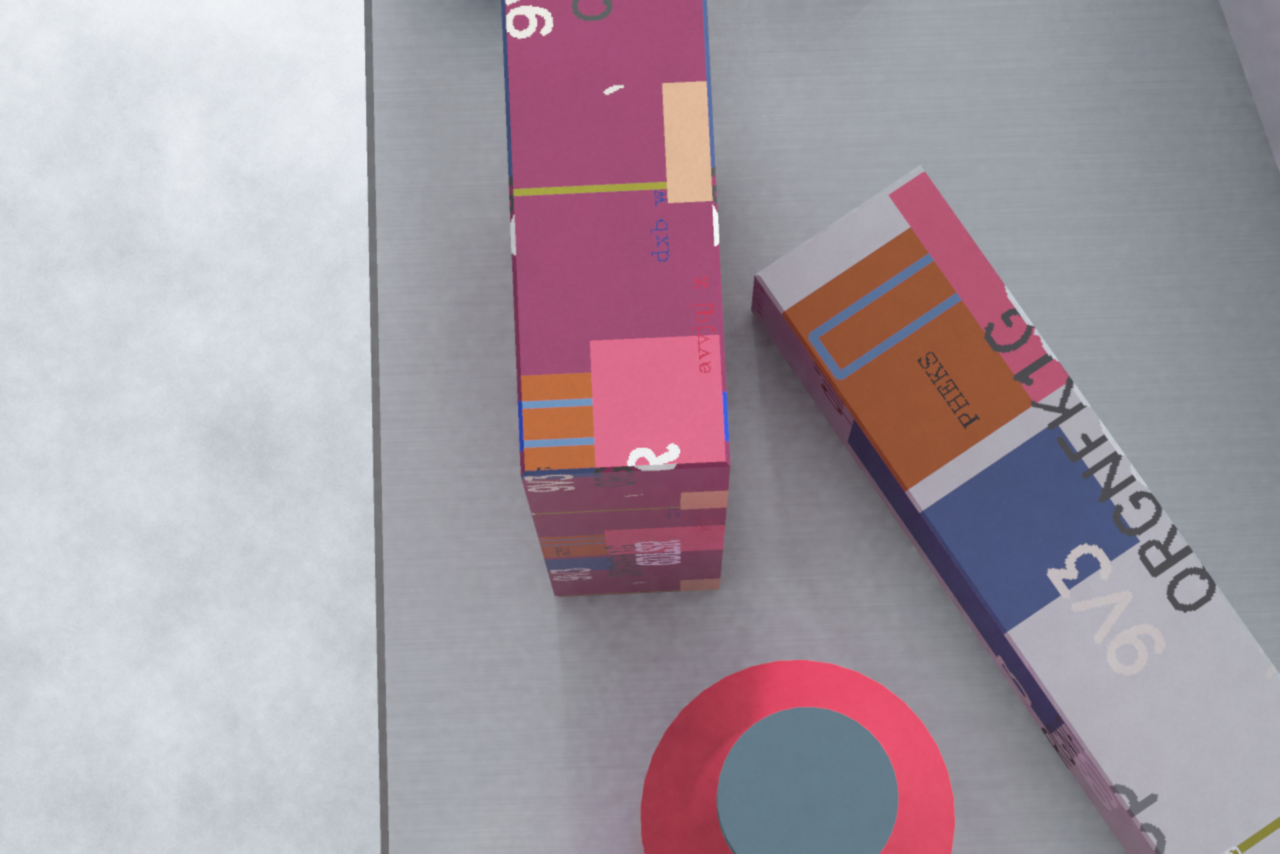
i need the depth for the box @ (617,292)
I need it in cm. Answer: 63.0
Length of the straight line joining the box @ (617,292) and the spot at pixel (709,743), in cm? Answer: 8.2
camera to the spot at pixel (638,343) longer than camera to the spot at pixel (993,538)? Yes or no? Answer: no
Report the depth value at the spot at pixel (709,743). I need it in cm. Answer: 64.9
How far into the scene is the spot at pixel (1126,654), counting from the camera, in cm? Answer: 75.5
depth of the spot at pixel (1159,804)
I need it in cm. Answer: 75.0
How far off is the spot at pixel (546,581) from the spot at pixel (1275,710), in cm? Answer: 15.8
